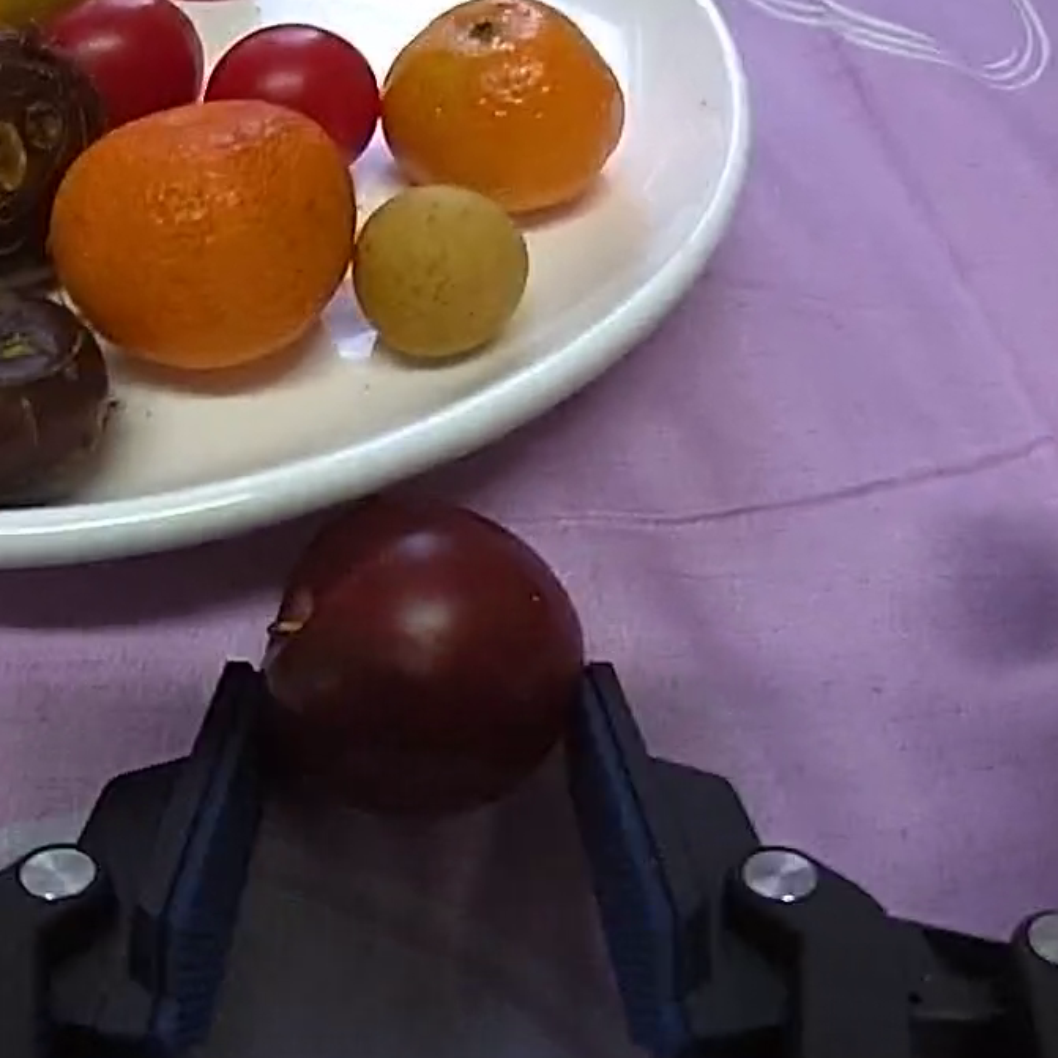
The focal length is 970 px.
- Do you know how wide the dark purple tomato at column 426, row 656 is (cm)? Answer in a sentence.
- Measured across, the dark purple tomato at column 426, row 656 comes to 3.7 cm.
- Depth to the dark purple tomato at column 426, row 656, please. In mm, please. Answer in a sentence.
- The depth of the dark purple tomato at column 426, row 656 is 104 mm.
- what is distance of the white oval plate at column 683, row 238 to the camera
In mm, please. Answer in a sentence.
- The white oval plate at column 683, row 238 is at a depth of 137 mm.
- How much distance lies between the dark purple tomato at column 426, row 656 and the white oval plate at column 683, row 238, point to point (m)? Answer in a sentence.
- As the crow flies, the dark purple tomato at column 426, row 656 to the white oval plate at column 683, row 238 is 0.074 m.
